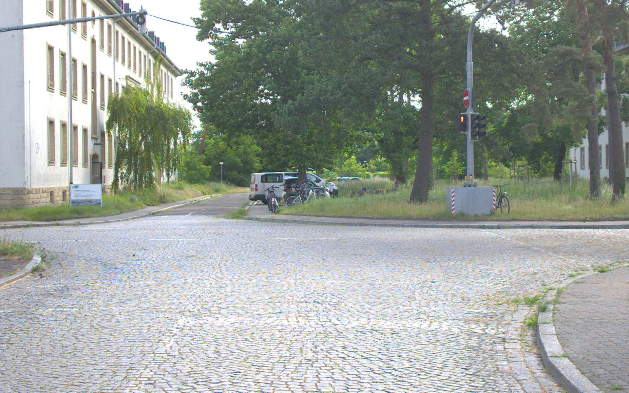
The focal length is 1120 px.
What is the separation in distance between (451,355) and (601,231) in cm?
2026

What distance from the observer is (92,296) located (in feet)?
46.6

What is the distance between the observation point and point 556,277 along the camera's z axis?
680 inches

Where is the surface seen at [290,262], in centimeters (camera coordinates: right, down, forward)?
(-39, 120, 1950)

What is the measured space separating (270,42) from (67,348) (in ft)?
147

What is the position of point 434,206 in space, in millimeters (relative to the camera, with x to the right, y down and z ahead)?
(4660, 545, 42678)

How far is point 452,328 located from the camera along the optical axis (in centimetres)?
1150

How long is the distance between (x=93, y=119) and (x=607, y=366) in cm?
5472

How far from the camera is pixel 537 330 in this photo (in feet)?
38.1

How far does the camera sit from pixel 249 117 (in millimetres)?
55631

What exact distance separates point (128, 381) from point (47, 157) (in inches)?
1694

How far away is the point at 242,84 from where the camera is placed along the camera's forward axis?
5691cm

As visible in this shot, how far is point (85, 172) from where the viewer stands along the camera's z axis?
58.6 m

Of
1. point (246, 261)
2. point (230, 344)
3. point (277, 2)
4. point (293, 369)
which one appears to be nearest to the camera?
point (293, 369)

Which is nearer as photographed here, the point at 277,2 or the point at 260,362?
the point at 260,362

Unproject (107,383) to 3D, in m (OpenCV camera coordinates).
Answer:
(-1.52, 1.41, 8.33)

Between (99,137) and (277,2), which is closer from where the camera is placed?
(277,2)

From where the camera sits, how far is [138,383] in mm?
8240

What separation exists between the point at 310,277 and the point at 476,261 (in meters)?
4.63

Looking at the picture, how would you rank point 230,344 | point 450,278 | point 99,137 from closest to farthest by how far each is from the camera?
point 230,344 < point 450,278 < point 99,137

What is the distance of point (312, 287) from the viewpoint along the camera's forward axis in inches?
598

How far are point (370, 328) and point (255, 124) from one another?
149ft
